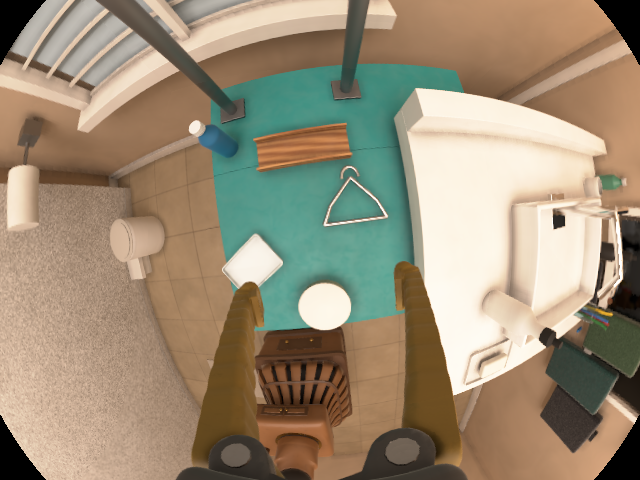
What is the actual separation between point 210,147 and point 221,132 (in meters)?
0.040

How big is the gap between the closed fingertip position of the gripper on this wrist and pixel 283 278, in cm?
32.3

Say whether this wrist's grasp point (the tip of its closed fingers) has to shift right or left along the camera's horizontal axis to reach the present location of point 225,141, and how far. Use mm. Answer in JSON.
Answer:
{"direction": "left", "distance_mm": 216}

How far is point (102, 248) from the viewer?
38.57 inches

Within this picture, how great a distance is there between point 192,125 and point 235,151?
16.1cm

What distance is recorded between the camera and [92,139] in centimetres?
63.7

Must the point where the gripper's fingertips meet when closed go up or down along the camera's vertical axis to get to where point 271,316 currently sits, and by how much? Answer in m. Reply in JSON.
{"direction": "down", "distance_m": 0.149}

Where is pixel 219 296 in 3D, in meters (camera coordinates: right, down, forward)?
(-0.683, 0.384, 1.354)

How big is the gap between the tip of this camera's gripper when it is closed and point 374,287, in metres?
0.334

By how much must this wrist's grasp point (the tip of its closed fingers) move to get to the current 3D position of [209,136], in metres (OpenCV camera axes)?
(-0.229, -0.261, 0.140)

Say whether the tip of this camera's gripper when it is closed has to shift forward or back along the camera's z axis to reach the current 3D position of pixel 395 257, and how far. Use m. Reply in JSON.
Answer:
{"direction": "forward", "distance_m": 0.290}

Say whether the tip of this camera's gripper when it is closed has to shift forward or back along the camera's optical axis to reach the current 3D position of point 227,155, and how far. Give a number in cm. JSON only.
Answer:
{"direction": "forward", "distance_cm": 24.7}

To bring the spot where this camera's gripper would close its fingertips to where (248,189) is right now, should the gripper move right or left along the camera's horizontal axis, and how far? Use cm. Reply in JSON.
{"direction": "left", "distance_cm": 18.3}

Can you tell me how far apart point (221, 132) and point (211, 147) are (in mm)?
38

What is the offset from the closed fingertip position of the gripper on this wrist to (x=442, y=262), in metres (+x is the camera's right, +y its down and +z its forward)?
(0.265, -0.003, 0.208)

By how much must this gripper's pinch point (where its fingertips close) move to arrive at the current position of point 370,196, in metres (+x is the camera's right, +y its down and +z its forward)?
(0.109, -0.154, 0.266)

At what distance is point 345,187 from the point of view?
1.625 ft

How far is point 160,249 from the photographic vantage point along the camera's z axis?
4.322 ft

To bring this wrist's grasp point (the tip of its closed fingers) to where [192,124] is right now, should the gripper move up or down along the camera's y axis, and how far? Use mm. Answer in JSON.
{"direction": "up", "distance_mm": 272}

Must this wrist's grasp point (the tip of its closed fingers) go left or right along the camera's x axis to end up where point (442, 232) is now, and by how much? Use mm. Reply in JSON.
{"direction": "right", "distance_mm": 259}
